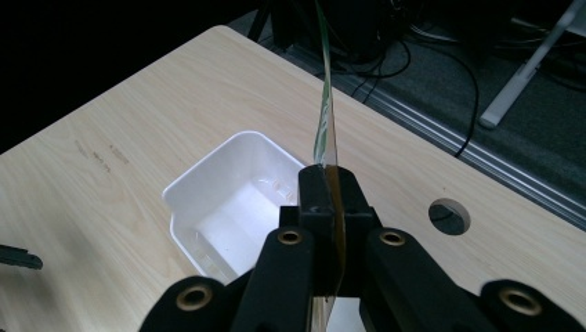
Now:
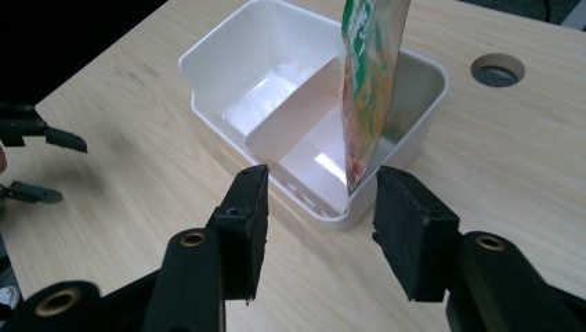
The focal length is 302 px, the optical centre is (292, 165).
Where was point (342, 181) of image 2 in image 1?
hidden
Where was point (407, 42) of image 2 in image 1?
[375, 172]
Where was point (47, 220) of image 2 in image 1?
out of view
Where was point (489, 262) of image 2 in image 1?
on the gripper
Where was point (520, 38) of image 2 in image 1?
[467, 186]
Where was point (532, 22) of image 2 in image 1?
[476, 173]
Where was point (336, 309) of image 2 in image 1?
out of view
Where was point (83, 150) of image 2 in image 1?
[38, 267]
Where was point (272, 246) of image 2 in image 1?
out of view
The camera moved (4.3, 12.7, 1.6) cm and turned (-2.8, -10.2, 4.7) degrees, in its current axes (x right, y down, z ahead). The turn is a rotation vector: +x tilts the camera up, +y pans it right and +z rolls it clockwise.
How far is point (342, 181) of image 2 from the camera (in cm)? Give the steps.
In image 1: hidden, so can't triangulate
Depth ≈ 29.5 cm
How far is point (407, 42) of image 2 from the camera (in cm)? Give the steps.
In image 1: (375, 172)
Lens distortion: small
Without the rotation = (375, 172) rotated by (2.8, 10.2, -4.7) degrees = (436, 148)
Parallax in y = 148 - 42 = 106 px
Pixels from centre = 148 - 165 = -17 px
Depth = (focal length · move down - pixels from centre · move ahead) / parallax = (302 · 12.7 - (-17) · 1.6) / 106 = (3835.4 - (-27.2)) / 106 = 3862.6 / 106 = 36.4 cm
